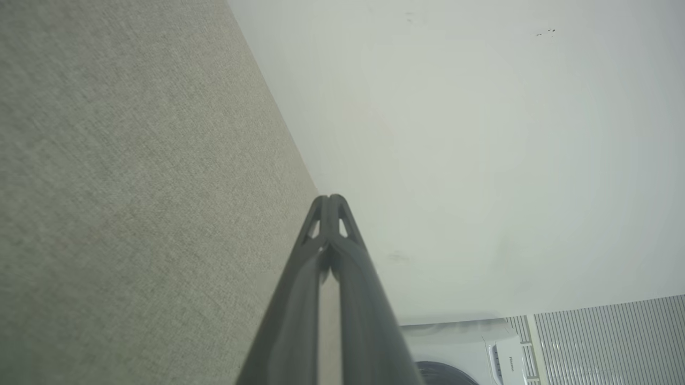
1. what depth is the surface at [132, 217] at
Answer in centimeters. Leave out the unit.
15.1
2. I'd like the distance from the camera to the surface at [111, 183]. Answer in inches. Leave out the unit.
5.7
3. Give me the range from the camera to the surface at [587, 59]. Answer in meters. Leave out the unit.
0.526
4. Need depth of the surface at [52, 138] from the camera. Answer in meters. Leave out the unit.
0.121
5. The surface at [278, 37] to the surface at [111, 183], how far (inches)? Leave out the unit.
19.4
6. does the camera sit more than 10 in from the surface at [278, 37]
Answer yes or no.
Yes
